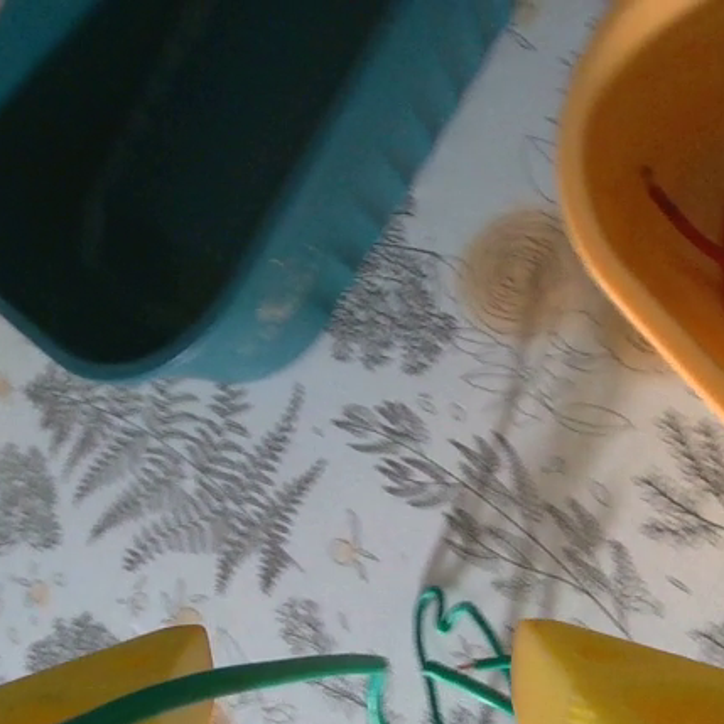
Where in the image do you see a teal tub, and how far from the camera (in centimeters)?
column 367, row 186, 18.5cm

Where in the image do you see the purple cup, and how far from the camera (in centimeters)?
Not found.

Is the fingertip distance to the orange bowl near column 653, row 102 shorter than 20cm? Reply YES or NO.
YES.

